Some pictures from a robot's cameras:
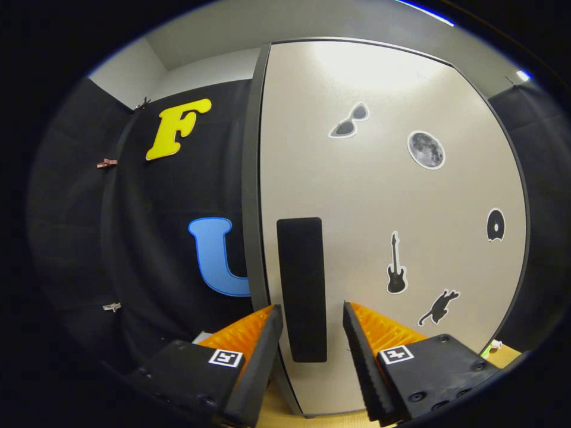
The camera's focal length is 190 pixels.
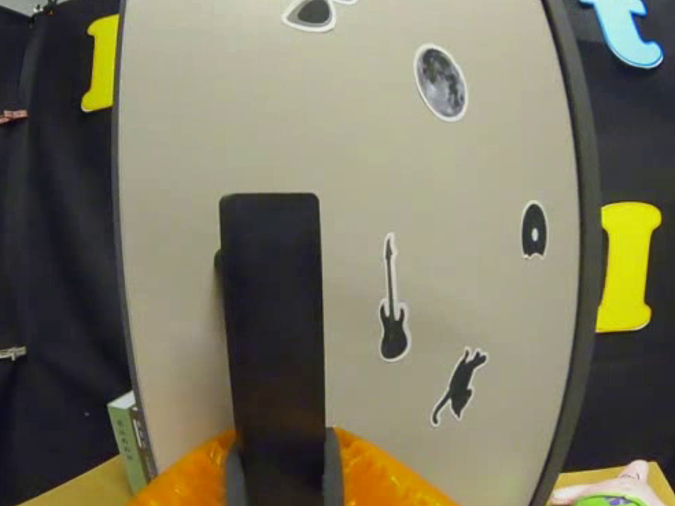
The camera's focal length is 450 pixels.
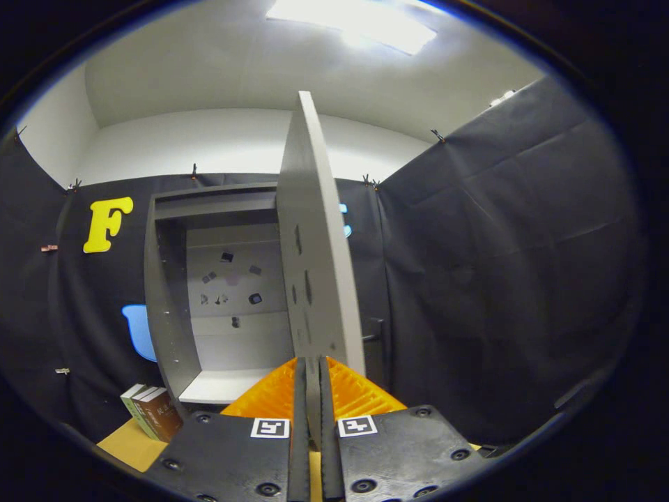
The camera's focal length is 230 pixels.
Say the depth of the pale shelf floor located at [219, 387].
45.8 cm
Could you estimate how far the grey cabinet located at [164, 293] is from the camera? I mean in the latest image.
46.3 cm
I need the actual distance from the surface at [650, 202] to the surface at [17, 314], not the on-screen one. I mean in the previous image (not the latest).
156.2 cm
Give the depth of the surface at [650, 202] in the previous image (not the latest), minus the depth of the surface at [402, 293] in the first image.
65.8 cm
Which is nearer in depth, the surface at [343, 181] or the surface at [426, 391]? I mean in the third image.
the surface at [426, 391]
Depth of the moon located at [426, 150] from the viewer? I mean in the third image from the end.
15.3 cm
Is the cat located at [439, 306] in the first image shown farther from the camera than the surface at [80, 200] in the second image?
no
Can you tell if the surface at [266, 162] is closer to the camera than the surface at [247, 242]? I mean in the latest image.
no
